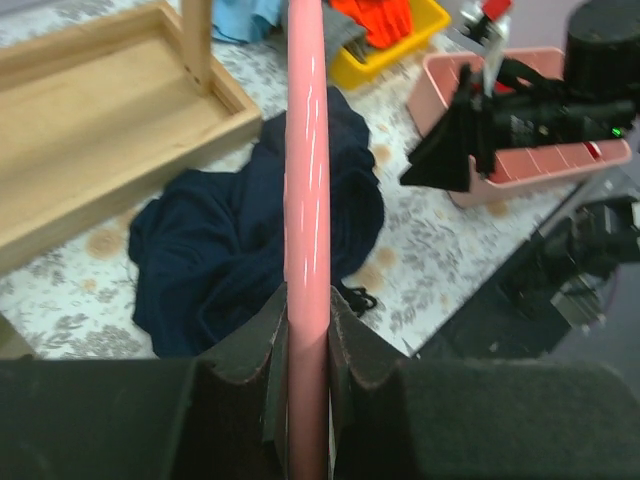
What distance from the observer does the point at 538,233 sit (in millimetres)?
618

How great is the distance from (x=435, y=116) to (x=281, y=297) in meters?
0.541

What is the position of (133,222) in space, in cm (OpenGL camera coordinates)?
(-20.3, 2.4, -44.3)

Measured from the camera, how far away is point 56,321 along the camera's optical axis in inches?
16.28

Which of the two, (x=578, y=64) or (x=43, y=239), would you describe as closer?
(x=578, y=64)

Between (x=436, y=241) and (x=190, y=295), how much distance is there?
35.0 cm

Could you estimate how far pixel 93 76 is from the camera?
20.86 inches

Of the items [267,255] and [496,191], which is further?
[496,191]

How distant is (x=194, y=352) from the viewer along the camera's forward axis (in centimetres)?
39.3

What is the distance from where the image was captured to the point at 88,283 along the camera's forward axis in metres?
0.435

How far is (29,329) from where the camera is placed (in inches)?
15.94

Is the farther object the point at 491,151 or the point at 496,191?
the point at 496,191

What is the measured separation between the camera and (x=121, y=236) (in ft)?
1.521

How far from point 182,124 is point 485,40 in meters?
0.384

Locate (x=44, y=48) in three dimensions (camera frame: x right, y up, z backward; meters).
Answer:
(-0.338, 0.247, -0.489)

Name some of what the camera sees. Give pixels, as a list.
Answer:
- pink hanger [305,150]

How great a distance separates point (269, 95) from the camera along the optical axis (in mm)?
595

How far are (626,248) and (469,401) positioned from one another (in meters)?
0.551
